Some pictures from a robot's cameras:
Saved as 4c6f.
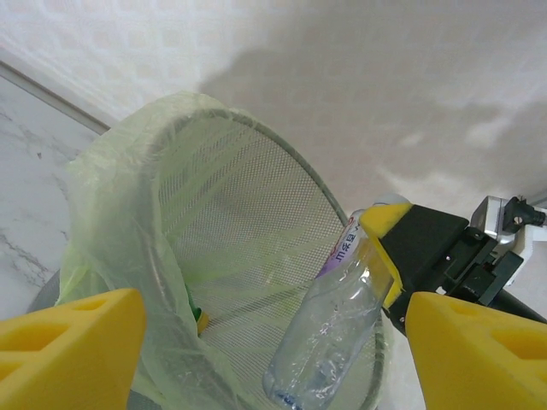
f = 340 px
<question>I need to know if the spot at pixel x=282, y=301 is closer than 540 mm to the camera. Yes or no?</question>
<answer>yes</answer>
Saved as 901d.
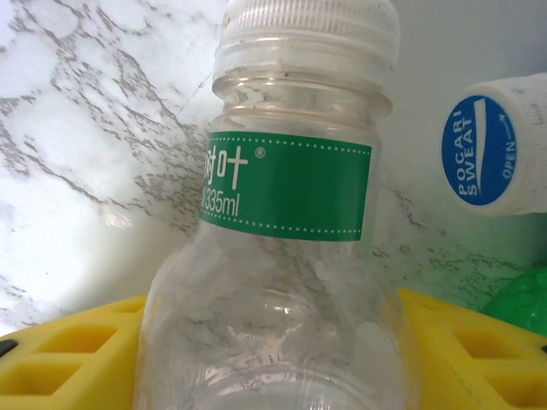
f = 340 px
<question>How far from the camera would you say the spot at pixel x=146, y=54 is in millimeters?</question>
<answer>93 mm</answer>
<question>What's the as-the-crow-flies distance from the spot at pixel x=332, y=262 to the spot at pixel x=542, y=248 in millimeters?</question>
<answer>93 mm</answer>
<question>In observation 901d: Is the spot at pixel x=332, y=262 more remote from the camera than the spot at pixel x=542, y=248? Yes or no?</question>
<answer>no</answer>
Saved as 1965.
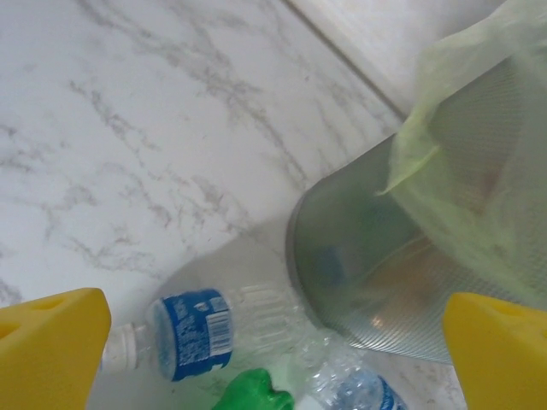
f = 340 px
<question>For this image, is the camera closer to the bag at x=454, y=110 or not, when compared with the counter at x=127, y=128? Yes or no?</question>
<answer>yes</answer>
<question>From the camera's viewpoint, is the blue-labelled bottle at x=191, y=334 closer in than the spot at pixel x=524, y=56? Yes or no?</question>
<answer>no</answer>
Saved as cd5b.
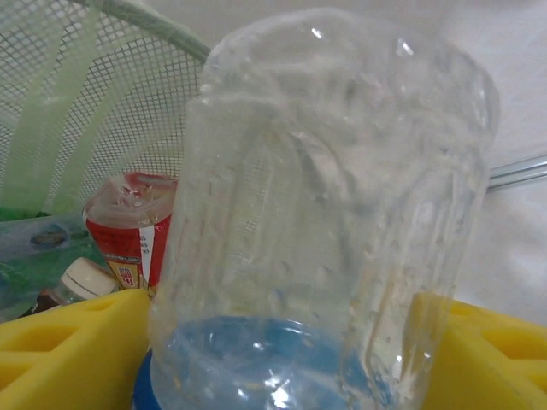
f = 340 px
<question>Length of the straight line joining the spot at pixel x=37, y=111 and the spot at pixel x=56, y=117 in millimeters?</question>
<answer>11 mm</answer>
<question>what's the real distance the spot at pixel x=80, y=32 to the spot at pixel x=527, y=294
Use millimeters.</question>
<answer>708 mm</answer>
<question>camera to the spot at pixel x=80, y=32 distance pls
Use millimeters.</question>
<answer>128 mm</answer>
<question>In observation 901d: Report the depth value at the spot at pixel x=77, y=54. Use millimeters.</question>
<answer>91 mm</answer>
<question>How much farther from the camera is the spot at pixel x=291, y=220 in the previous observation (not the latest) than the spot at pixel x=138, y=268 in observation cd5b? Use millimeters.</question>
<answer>169 mm</answer>
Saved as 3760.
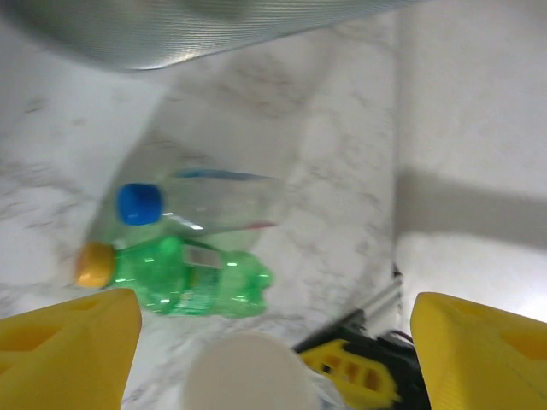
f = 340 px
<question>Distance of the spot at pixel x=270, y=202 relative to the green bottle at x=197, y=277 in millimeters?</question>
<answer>170 mm</answer>
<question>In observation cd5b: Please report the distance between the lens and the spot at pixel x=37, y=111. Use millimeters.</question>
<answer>162 mm</answer>
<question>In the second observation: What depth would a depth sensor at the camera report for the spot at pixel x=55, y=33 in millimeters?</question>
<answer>90 mm</answer>
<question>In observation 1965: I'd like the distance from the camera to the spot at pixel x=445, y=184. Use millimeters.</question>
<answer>203 mm</answer>
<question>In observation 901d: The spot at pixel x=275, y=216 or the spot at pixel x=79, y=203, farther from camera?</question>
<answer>the spot at pixel x=79, y=203</answer>
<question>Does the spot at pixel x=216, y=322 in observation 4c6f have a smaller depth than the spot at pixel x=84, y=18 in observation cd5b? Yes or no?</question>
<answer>no</answer>
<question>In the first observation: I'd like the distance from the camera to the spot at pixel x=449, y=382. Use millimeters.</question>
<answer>73 mm</answer>
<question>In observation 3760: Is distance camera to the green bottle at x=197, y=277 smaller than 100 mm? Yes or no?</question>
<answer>no</answer>
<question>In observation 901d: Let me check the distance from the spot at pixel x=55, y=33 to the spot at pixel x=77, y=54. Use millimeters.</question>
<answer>7 mm</answer>
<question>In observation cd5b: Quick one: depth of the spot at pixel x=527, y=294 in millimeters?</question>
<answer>566 mm</answer>
